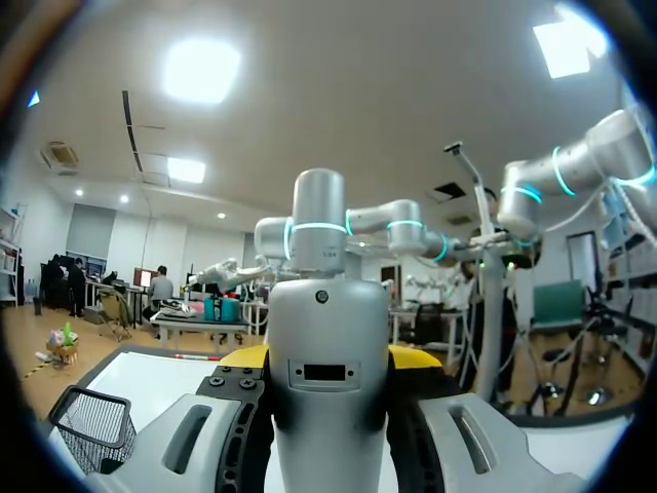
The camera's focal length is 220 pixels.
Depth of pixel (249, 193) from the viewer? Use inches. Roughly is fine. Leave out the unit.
135

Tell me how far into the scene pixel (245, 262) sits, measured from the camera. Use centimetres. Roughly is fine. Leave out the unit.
468

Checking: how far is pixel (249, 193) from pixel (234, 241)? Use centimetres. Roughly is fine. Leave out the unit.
162

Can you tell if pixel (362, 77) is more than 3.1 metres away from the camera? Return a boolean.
False

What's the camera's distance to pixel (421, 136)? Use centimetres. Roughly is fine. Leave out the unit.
196

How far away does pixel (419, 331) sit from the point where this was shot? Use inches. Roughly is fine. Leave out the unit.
99

